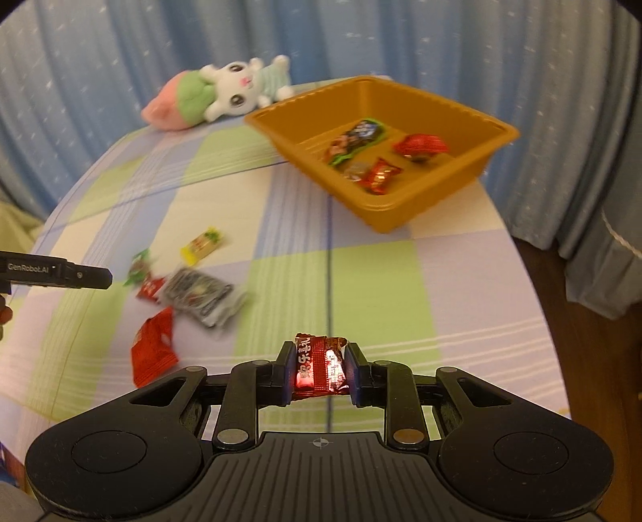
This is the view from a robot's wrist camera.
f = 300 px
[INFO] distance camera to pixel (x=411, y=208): 9.6 inches
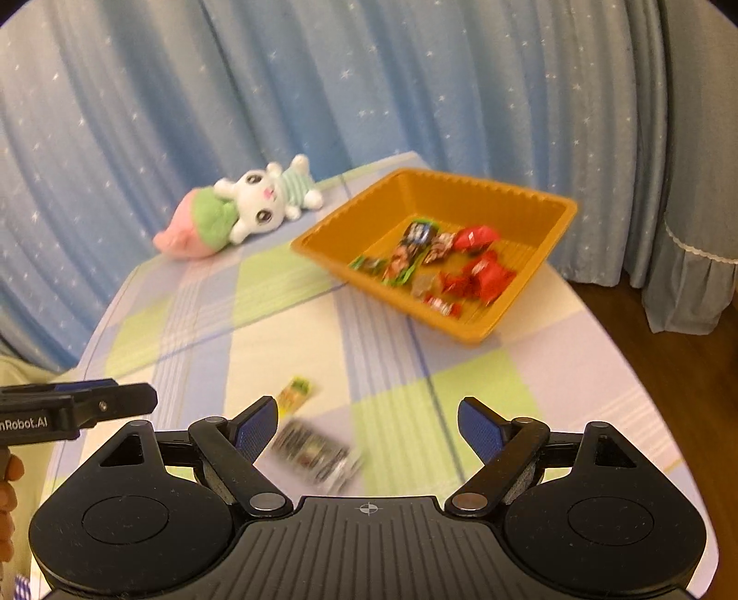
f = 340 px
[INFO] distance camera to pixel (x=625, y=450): 2.6 inches
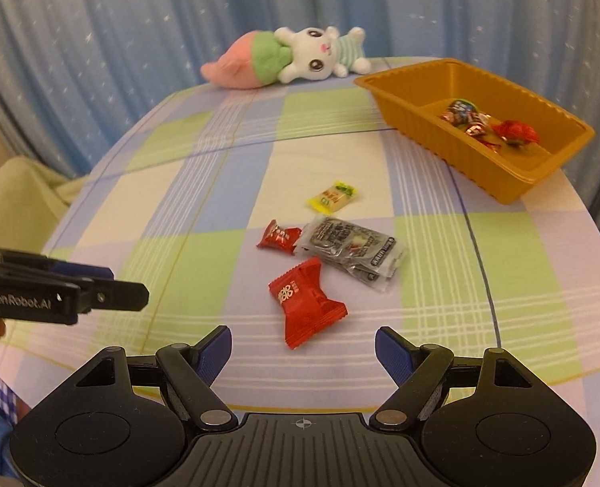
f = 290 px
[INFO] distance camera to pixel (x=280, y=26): 24.2 inches
